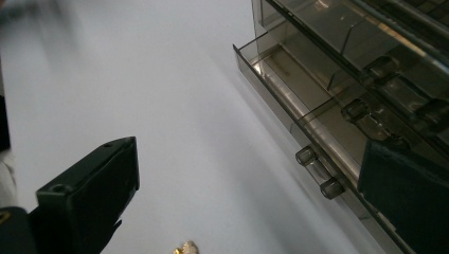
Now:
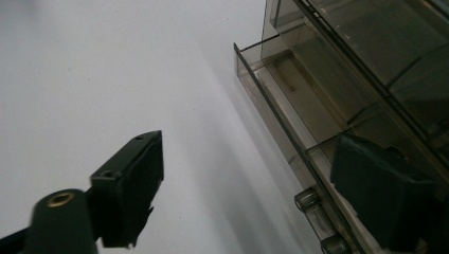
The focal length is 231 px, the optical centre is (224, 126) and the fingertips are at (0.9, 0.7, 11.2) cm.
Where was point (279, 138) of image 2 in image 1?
[279, 114]
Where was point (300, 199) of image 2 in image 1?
[299, 156]
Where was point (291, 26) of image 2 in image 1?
[276, 24]
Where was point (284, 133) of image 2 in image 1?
[282, 108]
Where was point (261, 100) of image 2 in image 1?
[261, 85]
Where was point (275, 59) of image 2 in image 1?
[270, 53]
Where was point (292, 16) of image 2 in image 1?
[274, 16]
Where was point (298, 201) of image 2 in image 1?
[298, 158]
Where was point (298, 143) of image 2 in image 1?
[293, 113]
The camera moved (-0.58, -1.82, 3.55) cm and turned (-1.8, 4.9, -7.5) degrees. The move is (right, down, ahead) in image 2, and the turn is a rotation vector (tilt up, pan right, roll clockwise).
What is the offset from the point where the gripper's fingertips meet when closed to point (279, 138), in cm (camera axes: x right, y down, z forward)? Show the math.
Same point in image 1: (279, 114)
Lens distortion: small
Corrected for the turn = (279, 114) rotated by (1.8, -4.9, 7.5) degrees = (260, 113)
Shift in y = 113 − 138 = -25 px
Pixels from centre = 113 − 126 = -13 px
Depth = (focal length × move down − pixels from centre × move ahead) / shift = (231 × (-1.82) − (-13) × 3.55) / (-25) = (-420.42 − (-46.15)) / (-25) = -374.27 / (-25) = 15.0 cm
Right of the camera = (x − centre x) × depth / focal length = (279 − 224) × 15.0 / 231 = 3.6 cm
Down from the camera = (y − centre y) × depth / focal length = (138 − 126) × 15.0 / 231 = 0.8 cm
Offset = (right, down, depth) − fingertips = (3.6, 0.8, 15.0) − (0.9, 0.7, 11.2) = (2.7, 0.1, 3.8) cm
Would the fingertips close on that exact spot? no
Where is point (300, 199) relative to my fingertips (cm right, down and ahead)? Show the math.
Same point in image 1: (299, 156)
Lens distortion: small
Corrected for the turn = (299, 156) rotated by (1.8, -4.9, 7.5) degrees = (274, 156)
Shift in y = 156 − 199 = -43 px
Pixels from centre = 156 − 126 = 30 px
Depth = (focal length × move down − pixels from centre × move ahead) / shift = (231 × (-1.82) − 30 × 3.55) / (-43) = (-420.42 − 106.5) / (-43) = -526.92 / (-43) = 12.3 cm
Right of the camera = (x − centre x) × depth / focal length = (300 − 224) × 12.3 / 231 = 4.0 cm
Down from the camera = (y − centre y) × depth / focal length = (199 − 126) × 12.3 / 231 = 3.9 cm
Offset = (right, down, depth) − fingertips = (4.0, 3.9, 12.3) − (0.9, 0.7, 11.2) = (3.1, 3.2, 1.1) cm
Would the fingertips close on that exact spot? no
